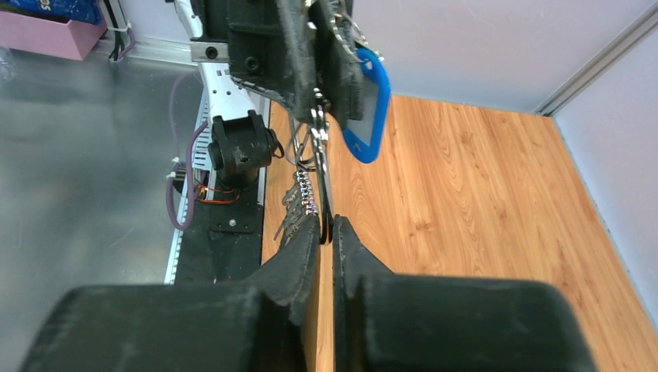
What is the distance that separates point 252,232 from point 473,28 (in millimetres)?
591

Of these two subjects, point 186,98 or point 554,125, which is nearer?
point 186,98

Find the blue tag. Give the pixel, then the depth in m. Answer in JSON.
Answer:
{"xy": [366, 108], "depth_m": 0.109}

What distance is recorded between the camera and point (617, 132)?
2.325 feet

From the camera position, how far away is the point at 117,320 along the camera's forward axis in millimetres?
32

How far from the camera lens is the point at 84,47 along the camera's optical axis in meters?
0.602

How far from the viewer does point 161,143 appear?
565mm

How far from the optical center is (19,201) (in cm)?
47.0

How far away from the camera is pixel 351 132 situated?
12.0 centimetres

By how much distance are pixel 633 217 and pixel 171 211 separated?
2.870 ft

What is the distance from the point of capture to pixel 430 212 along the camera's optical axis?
61.9 centimetres

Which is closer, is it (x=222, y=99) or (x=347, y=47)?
(x=347, y=47)

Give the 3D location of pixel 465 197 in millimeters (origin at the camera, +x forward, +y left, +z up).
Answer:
(653, -274, -26)

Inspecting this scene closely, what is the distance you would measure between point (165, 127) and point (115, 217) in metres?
0.179

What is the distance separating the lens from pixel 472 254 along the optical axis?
592 millimetres

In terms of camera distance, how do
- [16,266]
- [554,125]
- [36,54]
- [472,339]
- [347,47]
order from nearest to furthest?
[472,339] < [347,47] < [16,266] < [36,54] < [554,125]

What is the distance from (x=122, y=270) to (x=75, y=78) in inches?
14.90

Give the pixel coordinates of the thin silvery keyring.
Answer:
(323, 167)

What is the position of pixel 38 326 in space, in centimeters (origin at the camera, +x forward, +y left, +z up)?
(40.4, 35.2, -17.5)
